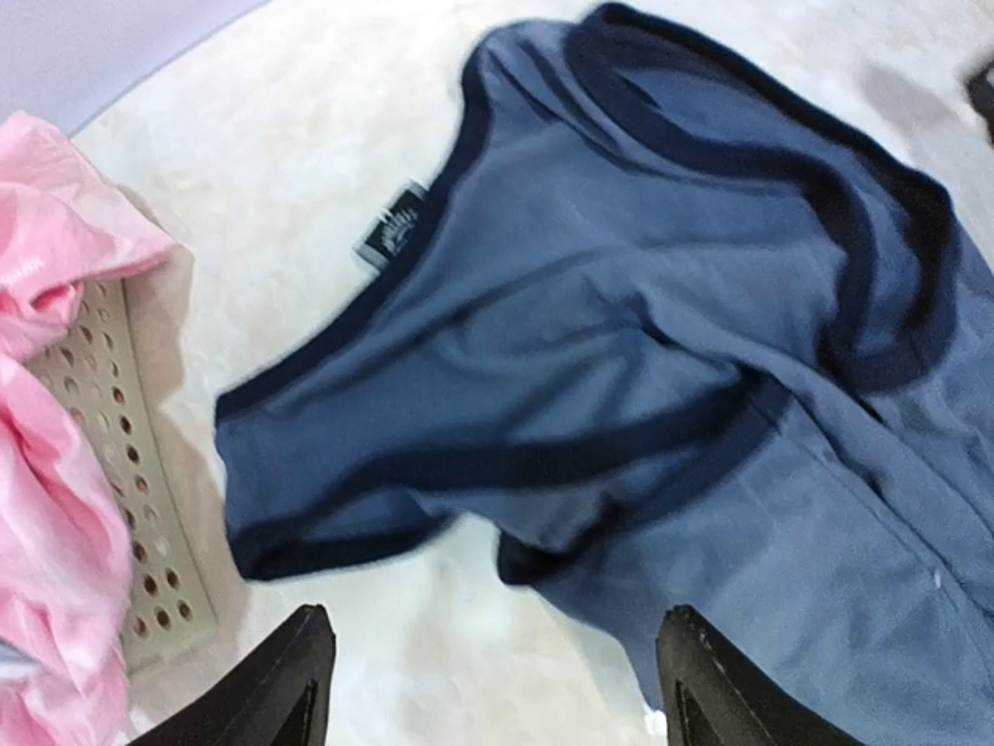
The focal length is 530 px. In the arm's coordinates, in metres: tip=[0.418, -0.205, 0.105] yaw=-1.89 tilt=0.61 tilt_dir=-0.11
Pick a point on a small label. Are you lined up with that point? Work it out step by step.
Small label: at (392, 232)
Where the gripper would land if it went straight down: (530, 552)
Error right in the picture: about -0.058 m
Error up in the picture: about 0.127 m
Picture right, in the arm's axes = (cos(yaw), sin(yaw)) = (cos(-1.89), sin(-1.89)) = (-0.314, -0.949)
Picture up, in the arm's axes = (-sin(yaw), cos(yaw)) = (0.949, -0.314)
Move = error right * picture right + error up * picture up = -0.058 * (-0.314, -0.949) + 0.127 * (0.949, -0.314) = (0.139, 0.015) m
Target = tip + move = (0.418, -0.205) + (0.139, 0.015) = (0.557, -0.190) m
Length of the move = sqrt(0.139^2 + 0.015^2) = 0.140 m
Lined up (within 0.02 m)? 0.140 >= 0.02, so no
